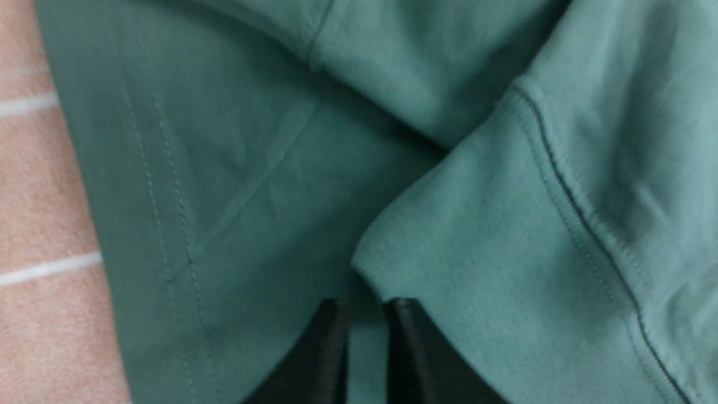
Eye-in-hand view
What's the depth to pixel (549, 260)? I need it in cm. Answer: ~12.5 centimetres
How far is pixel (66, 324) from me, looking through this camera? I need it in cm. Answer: ~12.7 centimetres
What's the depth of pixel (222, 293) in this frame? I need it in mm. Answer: ~128 millimetres
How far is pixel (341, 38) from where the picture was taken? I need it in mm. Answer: ~122 millimetres
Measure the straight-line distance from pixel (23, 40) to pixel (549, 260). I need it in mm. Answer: ~138 millimetres
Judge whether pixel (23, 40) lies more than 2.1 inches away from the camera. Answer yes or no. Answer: Yes
